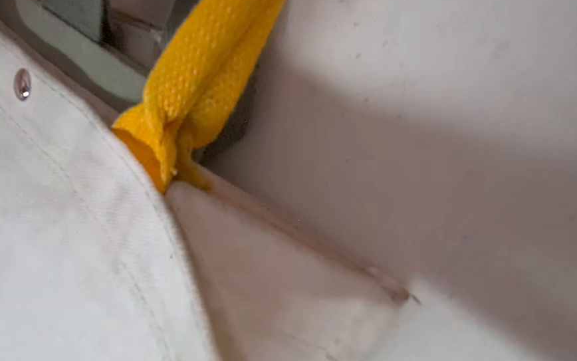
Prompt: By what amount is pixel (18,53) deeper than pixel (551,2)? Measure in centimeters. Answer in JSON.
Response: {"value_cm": 2.5}

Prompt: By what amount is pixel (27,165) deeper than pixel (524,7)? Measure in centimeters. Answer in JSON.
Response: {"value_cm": 2.0}

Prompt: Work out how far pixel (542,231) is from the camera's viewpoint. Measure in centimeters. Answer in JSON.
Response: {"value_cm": 11.9}

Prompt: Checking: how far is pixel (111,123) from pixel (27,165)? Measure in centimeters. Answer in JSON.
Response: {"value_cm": 4.5}

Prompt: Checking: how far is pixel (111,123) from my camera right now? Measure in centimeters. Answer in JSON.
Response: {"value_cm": 12.4}

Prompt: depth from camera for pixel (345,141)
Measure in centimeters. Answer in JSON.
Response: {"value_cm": 14.1}

